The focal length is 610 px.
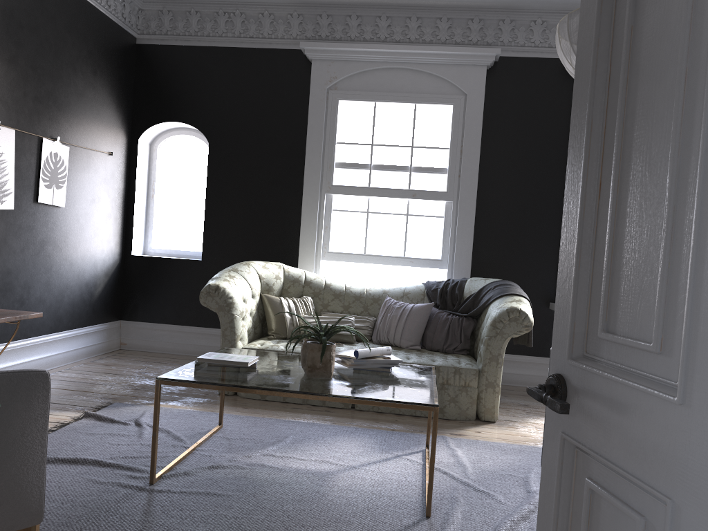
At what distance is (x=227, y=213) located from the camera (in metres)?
6.85

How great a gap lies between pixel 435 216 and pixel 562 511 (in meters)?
5.33

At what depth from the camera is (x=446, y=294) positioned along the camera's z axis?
19.2ft

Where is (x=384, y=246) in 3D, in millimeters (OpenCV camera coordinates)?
(325, -338, 6628)

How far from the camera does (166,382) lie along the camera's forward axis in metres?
3.14

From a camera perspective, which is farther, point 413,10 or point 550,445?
point 413,10

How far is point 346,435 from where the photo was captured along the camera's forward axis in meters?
4.26

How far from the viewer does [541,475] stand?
57.4 inches

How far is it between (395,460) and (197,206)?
176 inches

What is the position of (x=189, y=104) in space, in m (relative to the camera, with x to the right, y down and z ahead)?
(-1.84, -1.94, 6.86)

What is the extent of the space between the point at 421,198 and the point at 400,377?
3255 mm

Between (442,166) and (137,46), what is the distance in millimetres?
3697

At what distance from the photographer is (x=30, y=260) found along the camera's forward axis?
534 centimetres

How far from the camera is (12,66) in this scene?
4.94 meters

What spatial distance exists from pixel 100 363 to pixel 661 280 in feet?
19.7

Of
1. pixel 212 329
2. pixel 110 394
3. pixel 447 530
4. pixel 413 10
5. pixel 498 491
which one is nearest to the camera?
pixel 447 530

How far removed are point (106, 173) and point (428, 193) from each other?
341cm

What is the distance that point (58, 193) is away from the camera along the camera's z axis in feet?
18.5

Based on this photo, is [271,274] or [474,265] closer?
[271,274]

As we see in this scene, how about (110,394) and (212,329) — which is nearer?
(110,394)

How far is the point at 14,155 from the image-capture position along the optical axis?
5044 mm

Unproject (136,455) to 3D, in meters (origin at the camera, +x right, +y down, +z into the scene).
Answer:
(-1.26, 1.03, 3.55)

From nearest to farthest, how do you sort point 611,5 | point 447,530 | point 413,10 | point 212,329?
1. point 611,5
2. point 447,530
3. point 413,10
4. point 212,329
